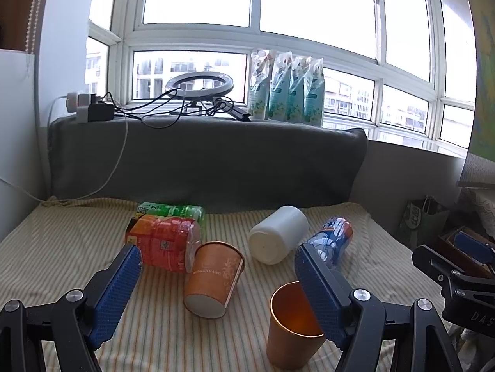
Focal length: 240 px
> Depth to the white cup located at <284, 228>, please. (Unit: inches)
~14.0 inches
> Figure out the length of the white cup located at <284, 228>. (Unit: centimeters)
~11.1 centimeters
